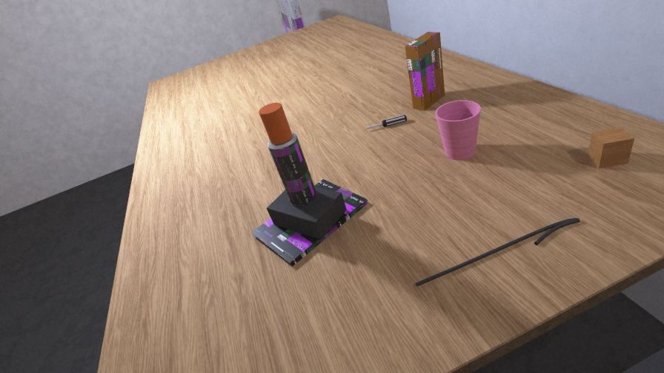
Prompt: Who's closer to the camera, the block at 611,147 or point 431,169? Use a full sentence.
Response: Of the block at 611,147 and point 431,169, the camera is closer to the block at 611,147.

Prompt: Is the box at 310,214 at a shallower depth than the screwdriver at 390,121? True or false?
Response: True

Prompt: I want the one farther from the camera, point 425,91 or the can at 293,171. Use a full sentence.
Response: Comparing the can at 293,171 and point 425,91, the more distant object is point 425,91.

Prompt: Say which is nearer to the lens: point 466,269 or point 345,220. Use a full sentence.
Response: When point 466,269 and point 345,220 are compared by distance to the camera, the closer is point 466,269.

